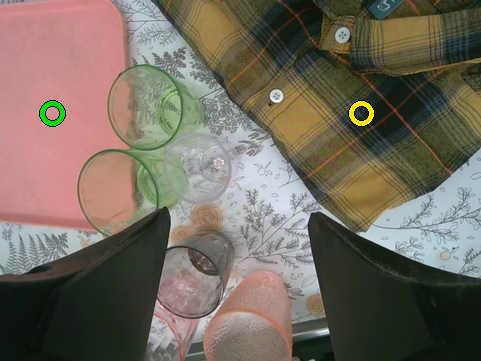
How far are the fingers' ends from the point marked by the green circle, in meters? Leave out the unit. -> 0.334
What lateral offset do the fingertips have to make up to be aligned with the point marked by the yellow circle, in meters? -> right by 0.105
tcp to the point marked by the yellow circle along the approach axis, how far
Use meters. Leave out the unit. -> 0.128
